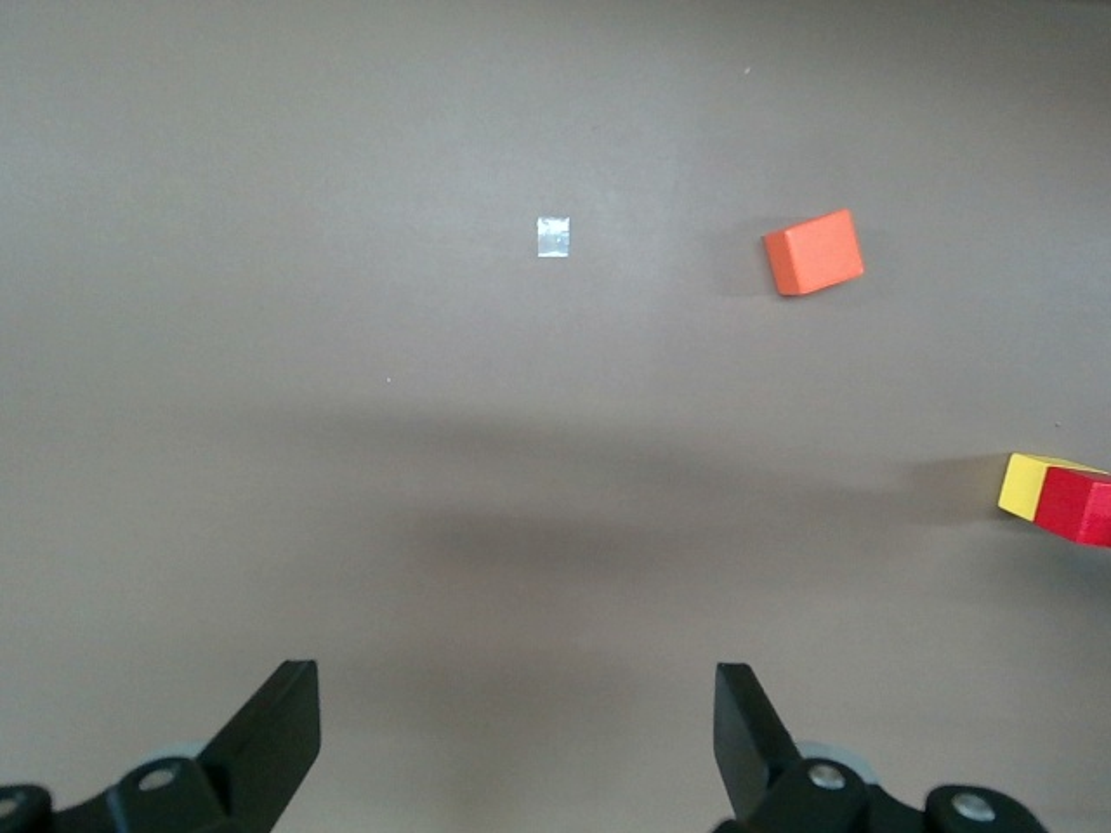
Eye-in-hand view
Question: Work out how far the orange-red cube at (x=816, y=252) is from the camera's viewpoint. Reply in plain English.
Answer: The depth is 48.1 centimeters.

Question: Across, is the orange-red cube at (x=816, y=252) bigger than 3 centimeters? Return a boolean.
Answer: true

